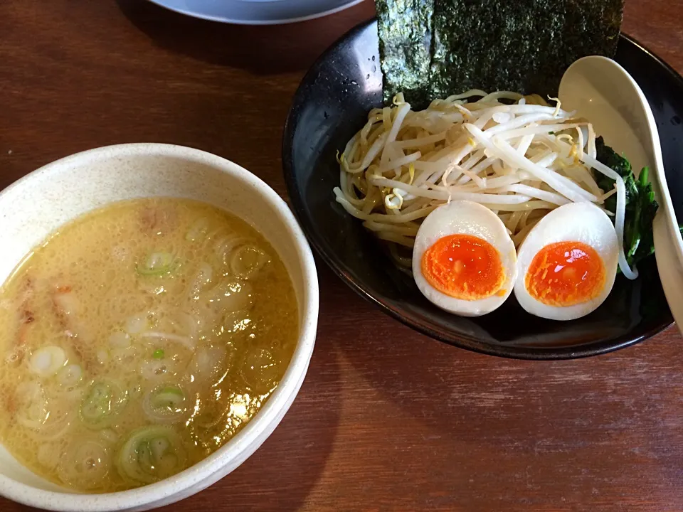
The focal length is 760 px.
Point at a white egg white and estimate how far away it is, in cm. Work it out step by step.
Position in the image: (568, 231)
Endpoints: (536, 315), (595, 205)
Size in pixels = sqrt((595 - 536)^2 + (315 - 205)^2) = 125 px
True size: about 5.3 cm
Distance = focal length * true size / size in pixels = 760 * 5.3 / 125 = 32.2 cm
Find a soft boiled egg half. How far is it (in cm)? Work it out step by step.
Position in the image: (567, 262)
Endpoints: (540, 315), (597, 207)
Size in pixels = sqrt((597 - 540)^2 + (315 - 207)^2) = 122 px
True size: about 5.2 cm
Distance = focal length * true size / size in pixels = 760 * 5.2 / 122 = 32.4 cm
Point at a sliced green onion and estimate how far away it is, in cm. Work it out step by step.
Position in the image: (151, 455)
Endpoints: (117, 465), (182, 446)
Size in pixels = sqrt((182 - 117)^2 + (465 - 446)^2) = 68 px
True size: about 2.4 cm
Distance = focal length * true size / size in pixels = 760 * 2.4 / 68 = 26.8 cm
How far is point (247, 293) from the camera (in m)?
0.30
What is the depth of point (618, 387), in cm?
31.6
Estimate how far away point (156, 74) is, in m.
0.39
